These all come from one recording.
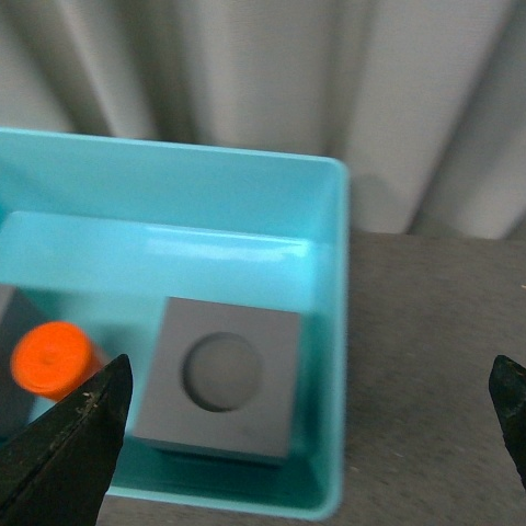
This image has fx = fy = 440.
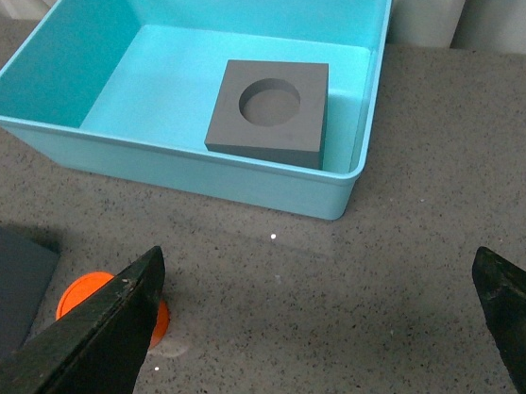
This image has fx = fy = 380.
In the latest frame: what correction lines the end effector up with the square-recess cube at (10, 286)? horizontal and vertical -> Left: 22.0 centimetres / down: 15.5 centimetres
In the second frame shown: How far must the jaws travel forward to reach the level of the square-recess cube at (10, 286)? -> 13.2 centimetres
